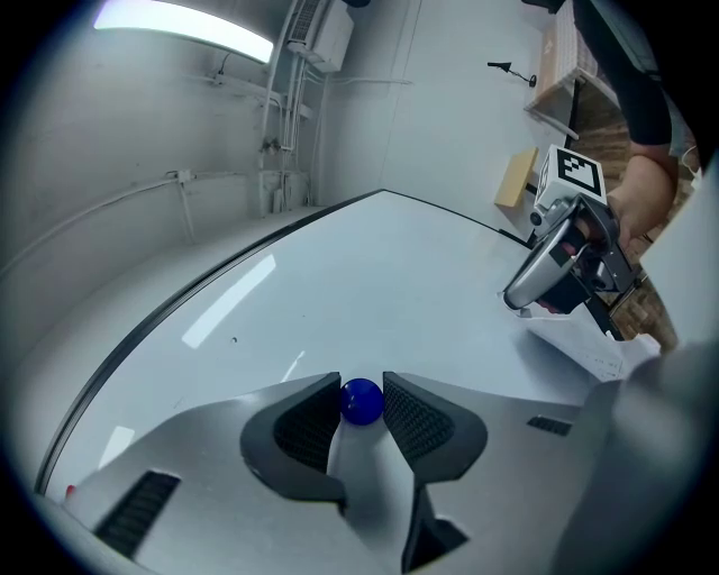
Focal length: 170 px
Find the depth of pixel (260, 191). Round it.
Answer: 1.46m.
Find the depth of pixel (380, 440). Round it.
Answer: 0.10m.
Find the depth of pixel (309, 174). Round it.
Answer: 2.11m.
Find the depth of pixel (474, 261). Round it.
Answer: 0.31m.
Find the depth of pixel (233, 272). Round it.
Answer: 0.18m.
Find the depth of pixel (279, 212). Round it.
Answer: 1.88m.
